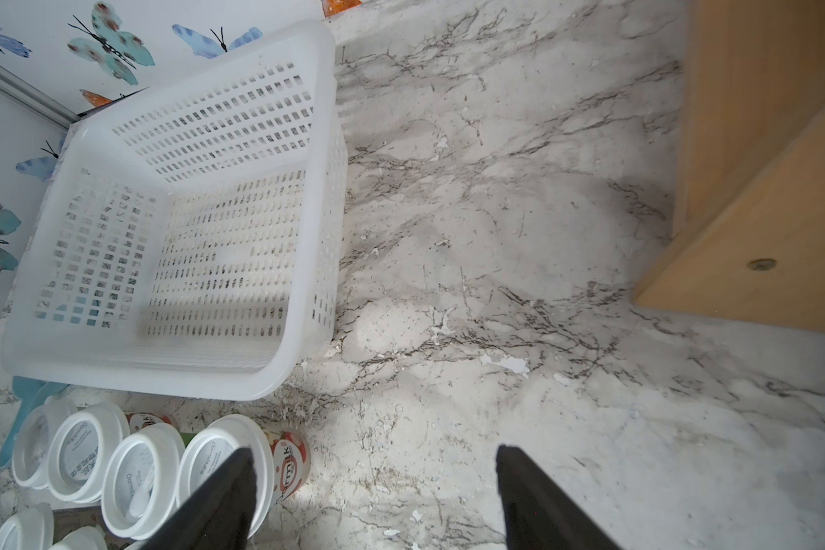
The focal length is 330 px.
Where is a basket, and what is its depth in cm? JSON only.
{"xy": [142, 368], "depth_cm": 23.2}
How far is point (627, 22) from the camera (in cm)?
25.8
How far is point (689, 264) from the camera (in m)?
0.154
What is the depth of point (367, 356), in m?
0.272
